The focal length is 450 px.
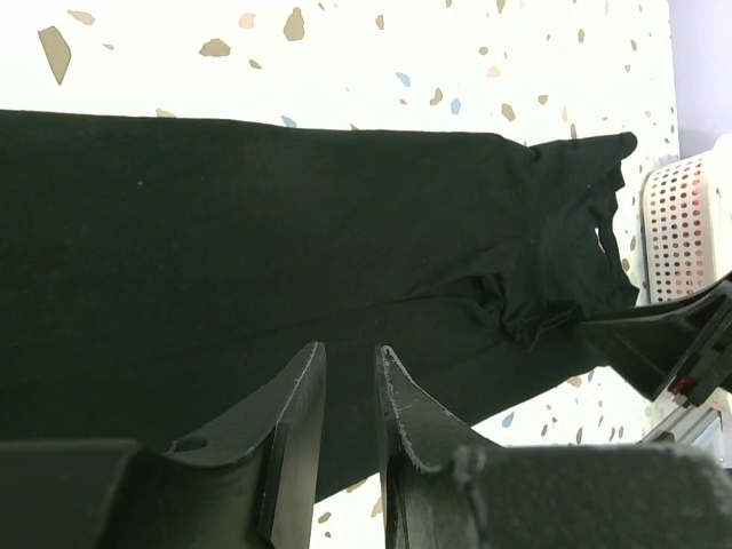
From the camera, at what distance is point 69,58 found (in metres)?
0.21

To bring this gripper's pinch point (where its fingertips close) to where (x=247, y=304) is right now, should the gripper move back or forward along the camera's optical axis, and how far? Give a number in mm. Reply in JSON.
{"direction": "forward", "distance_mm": 110}

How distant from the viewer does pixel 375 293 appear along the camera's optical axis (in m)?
0.31

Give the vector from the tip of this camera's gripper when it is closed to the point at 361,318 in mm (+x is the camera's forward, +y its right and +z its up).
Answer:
(159, 0, -3)

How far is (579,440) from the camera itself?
47.8 centimetres

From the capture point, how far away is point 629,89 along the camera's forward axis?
557 mm

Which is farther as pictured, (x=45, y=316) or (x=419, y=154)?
(x=419, y=154)

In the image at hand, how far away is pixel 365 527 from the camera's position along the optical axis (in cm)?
31.2

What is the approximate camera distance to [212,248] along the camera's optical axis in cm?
24.7

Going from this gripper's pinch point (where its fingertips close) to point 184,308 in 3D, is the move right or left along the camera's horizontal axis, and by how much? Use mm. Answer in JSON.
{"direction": "left", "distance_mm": 93}

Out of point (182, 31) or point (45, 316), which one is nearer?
point (45, 316)

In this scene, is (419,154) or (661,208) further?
(661,208)

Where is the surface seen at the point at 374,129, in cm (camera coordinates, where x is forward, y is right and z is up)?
(31.7, 0.1, 10.6)

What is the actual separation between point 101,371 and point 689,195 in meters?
0.60

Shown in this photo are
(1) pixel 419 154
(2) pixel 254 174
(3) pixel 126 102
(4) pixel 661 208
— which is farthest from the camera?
(4) pixel 661 208

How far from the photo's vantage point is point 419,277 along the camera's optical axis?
0.34 meters

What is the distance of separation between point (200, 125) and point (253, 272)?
87mm

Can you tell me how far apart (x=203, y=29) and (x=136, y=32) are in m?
0.04

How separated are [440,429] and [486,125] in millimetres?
364

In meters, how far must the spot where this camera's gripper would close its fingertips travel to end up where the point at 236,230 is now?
0.14

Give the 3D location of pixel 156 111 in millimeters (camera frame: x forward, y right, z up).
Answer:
(235, -115, 89)

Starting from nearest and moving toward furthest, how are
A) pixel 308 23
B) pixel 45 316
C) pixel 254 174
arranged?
pixel 45 316 < pixel 254 174 < pixel 308 23

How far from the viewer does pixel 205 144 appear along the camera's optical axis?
245 millimetres

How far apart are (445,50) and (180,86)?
220 mm

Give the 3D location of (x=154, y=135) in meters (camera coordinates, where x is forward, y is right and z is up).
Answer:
(0.230, -0.114, 0.074)

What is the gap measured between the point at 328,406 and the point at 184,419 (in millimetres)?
90

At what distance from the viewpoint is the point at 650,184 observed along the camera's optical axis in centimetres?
56.5
